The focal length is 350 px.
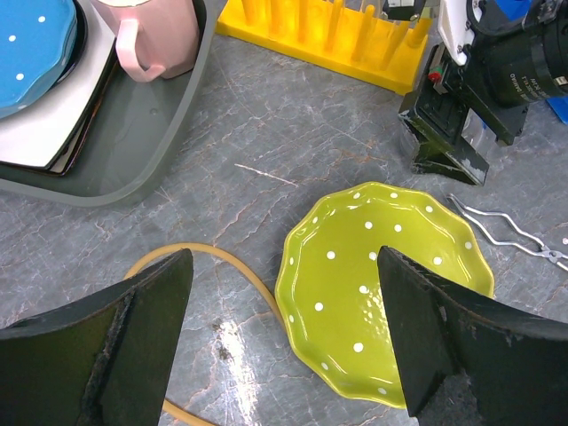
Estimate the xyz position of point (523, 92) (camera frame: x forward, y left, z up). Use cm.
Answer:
(22.6, -15.4, 8.0)

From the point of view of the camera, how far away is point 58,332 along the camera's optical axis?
2.57 inches

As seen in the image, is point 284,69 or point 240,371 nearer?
point 240,371

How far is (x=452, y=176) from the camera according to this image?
0.300 metres

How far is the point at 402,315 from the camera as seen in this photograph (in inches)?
4.62

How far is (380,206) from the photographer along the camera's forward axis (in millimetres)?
338

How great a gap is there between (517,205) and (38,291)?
0.481m

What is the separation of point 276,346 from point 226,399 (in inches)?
2.46

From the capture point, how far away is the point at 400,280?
0.119 m

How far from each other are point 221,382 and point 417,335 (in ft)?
0.831

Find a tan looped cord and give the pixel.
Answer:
(239, 264)

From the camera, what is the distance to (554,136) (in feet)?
1.228

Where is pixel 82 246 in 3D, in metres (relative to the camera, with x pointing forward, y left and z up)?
(0.338, 0.202, -0.031)

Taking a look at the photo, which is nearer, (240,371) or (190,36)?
(240,371)

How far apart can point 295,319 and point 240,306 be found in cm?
5.5

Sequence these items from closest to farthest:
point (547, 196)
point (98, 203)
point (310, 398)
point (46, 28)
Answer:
point (98, 203)
point (310, 398)
point (46, 28)
point (547, 196)

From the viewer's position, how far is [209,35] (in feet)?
1.076

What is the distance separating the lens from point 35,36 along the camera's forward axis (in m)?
0.331
